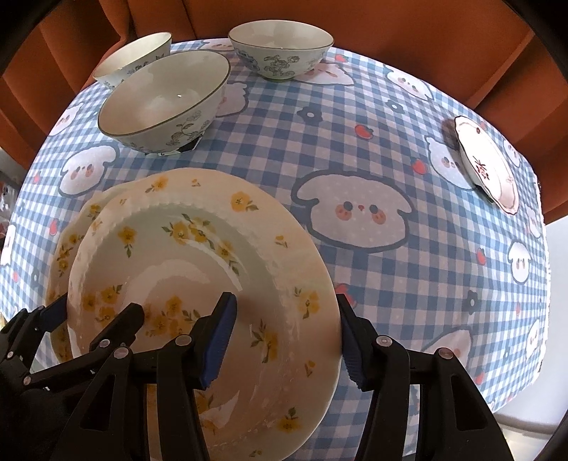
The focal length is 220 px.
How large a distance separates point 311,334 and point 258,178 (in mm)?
142

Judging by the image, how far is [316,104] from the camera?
22.3 cm

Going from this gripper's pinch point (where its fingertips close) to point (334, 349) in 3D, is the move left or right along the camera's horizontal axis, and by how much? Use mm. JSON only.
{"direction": "right", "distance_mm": 23}

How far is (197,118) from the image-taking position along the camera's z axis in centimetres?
13.6

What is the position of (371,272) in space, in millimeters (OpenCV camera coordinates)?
(76, 25, 176)

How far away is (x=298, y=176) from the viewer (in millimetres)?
193

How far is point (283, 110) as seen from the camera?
215mm

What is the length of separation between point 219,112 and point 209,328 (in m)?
0.225

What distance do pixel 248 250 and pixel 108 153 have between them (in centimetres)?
23.6

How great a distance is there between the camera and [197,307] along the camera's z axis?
129mm

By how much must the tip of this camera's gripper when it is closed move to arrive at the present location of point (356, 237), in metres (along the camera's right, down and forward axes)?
(0.063, -0.042, 0.053)

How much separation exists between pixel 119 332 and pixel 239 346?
76mm

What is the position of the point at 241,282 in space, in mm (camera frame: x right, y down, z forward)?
(-24, 23, 124)

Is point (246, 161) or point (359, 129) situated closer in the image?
point (246, 161)

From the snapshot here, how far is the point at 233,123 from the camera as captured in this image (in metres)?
0.205

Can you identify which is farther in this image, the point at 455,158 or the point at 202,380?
the point at 455,158

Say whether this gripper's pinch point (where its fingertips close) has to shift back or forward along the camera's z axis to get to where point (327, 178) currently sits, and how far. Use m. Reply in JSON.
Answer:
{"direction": "forward", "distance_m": 0.066}

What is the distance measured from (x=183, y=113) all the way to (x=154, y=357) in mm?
144

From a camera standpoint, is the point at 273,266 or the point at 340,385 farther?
the point at 340,385

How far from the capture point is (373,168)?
20.4 cm

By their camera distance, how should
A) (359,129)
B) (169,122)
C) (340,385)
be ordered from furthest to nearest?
(359,129) → (340,385) → (169,122)

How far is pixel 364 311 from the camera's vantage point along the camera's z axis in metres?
0.167

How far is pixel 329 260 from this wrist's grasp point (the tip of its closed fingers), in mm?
63

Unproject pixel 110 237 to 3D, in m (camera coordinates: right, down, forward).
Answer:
(-0.125, -0.004, 0.122)

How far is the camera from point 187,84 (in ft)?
0.532

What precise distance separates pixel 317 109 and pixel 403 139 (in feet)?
0.377

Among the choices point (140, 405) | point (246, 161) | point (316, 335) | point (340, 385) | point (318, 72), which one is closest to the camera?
point (140, 405)
